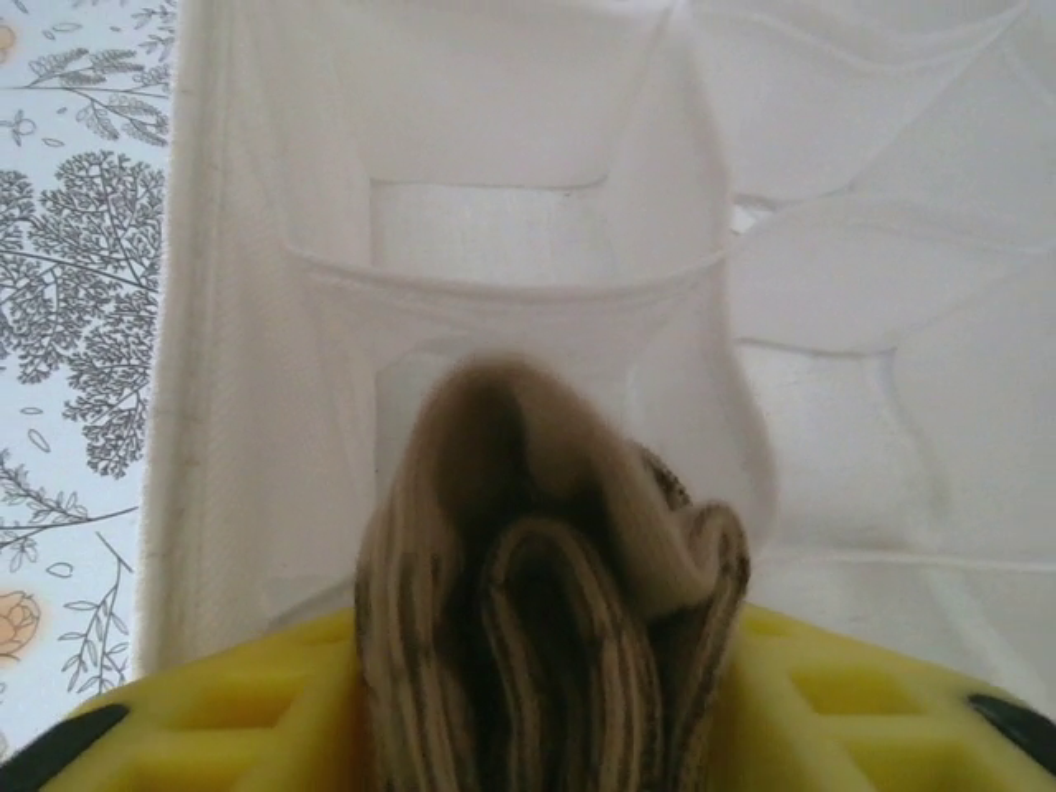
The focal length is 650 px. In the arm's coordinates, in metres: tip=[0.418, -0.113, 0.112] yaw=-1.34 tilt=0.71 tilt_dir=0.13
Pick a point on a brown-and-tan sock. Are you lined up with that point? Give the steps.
Brown-and-tan sock: pixel (545, 561)
Where the gripper would land, going straight down: (546, 632)
Error right in the image ~ -0.002 m
Error up in the image ~ 0.011 m
Image right, in the arm's axes = (cos(yaw), sin(yaw)) = (cos(-1.34), sin(-1.34)) = (0.229, -0.973)
Image up, in the arm's axes = (-sin(yaw), cos(yaw)) = (0.973, 0.229)
Move = error right * image right + error up * image up = -0.002 * (0.229, -0.973) + 0.011 * (0.973, 0.229) = (0.010, 0.004) m
New position = tip + move = (0.418, -0.113) + (0.010, 0.004) = (0.428, -0.109) m
Length of the move = sqrt(0.010**2 + 0.004**2) = 0.011 m
Lined up (within 0.02 m)? 0.011 < 0.02, so yes
